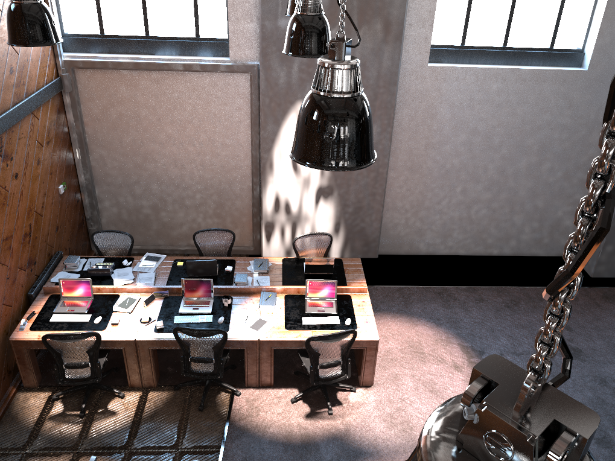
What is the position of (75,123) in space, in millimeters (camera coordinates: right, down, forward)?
(-3356, -1543, 7751)

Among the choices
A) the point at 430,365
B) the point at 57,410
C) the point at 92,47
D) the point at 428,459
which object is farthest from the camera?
the point at 92,47

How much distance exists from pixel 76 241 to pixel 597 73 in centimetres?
808

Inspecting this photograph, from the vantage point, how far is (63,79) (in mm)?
7356

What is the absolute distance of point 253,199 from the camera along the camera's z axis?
334 inches

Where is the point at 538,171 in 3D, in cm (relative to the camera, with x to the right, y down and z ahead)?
(366, -94, 848)

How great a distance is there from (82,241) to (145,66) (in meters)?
2.93

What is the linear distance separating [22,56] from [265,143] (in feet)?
10.5

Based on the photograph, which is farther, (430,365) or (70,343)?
(430,365)

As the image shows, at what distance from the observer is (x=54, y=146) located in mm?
7263

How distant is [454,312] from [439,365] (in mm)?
1208

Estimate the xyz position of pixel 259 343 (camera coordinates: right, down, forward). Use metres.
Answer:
(-0.54, 1.27, 6.06)

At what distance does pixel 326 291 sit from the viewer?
664 centimetres

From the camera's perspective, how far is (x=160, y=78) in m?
7.54

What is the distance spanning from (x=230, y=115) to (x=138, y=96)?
1.33 m

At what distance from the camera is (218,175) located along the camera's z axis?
8305 mm

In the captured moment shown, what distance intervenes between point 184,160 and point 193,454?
4340 mm

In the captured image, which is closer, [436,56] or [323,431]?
[323,431]

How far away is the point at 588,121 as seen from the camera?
8109 mm

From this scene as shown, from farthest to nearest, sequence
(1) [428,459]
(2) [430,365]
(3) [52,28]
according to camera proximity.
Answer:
1. (2) [430,365]
2. (3) [52,28]
3. (1) [428,459]

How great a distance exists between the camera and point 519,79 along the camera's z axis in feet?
25.5

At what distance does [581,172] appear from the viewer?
8.53 meters

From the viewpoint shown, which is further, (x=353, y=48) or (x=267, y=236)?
(x=267, y=236)
